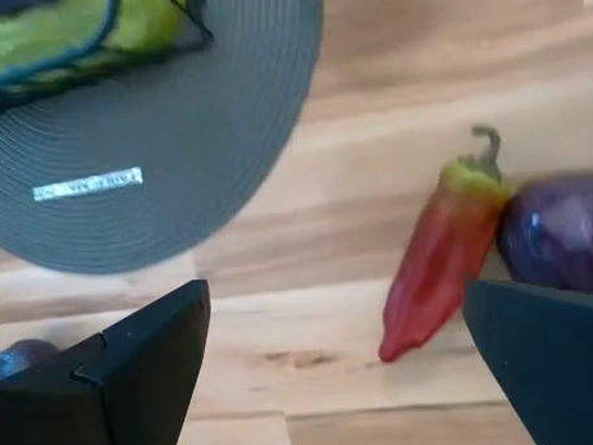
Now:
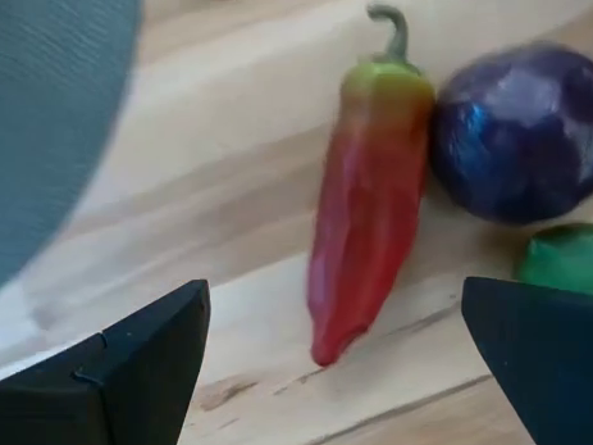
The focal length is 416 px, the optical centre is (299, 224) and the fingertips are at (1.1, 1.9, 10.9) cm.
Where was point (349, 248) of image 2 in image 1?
[420, 289]
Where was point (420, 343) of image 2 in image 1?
[462, 364]
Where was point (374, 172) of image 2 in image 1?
[450, 244]
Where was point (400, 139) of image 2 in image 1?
[473, 227]
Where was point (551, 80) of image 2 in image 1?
[592, 217]
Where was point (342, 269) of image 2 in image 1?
[413, 301]
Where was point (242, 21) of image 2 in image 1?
[381, 106]
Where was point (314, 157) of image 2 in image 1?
[411, 214]
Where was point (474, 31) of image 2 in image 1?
[561, 144]
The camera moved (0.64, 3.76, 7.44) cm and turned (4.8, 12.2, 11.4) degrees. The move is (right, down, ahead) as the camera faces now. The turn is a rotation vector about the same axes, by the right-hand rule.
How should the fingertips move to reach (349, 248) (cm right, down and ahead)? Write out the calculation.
In image 1: (420, 289)
Lens distortion: small
Without the rotation = (420, 289) rotated by (-4.8, -12.2, -11.4) degrees = (343, 306)
Parallax in y = 306 − 248 = 58 px
Pixels from centre = 306 − 224 = 82 px
Depth = (focal length × move down − pixels from centre × move ahead) ÷ parallax = (416 × 3.76 − 82 × 7.44) ÷ 58 = (1564.16 − 610.08) ÷ 58 = 954.08 ÷ 58 = 16.4 cm
Right of the camera = (x − centre x) × depth ÷ focal length = (349 − 299) × 16.4 ÷ 416 = 2.0 cm
Down from the camera = (y − centre y) × depth ÷ focal length = (248 − 224) × 16.4 ÷ 416 = 0.9 cm
From the fingertips = (right, down, depth) − fingertips = (2.0, 0.9, 16.4) − (1.1, 1.9, 10.9) = (0.9, -1.0, 5.5) cm
Between the fingers? no
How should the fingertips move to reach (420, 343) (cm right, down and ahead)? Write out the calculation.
In image 1: (462, 364)
Lens distortion: small
Without the rotation = (462, 364) rotated by (-4.8, -12.2, -11.4) degrees = (396, 368)
Parallax in y = 368 − 343 = 25 px
Pixels from centre = 368 − 224 = 144 px
Depth = (focal length × move down − pixels from centre × move ahead) ÷ parallax = (416 × 3.76 − 144 × 7.44) ÷ 25 = (1564.16 − 1071.36) ÷ 25 = 492.8 ÷ 25 = 19.7 cm
Right of the camera = (x − centre x) × depth ÷ focal length = (420 − 299) × 19.7 ÷ 416 = 5.7 cm
Down from the camera = (y − centre y) × depth ÷ focal length = (343 − 224) × 19.7 ÷ 416 = 5.6 cm
From the fingertips = (right, down, depth) − fingertips = (5.7, 5.6, 19.7) − (1.1, 1.9, 10.9) = (4.6, 3.7, 8.8) cm
Between the fingers? no
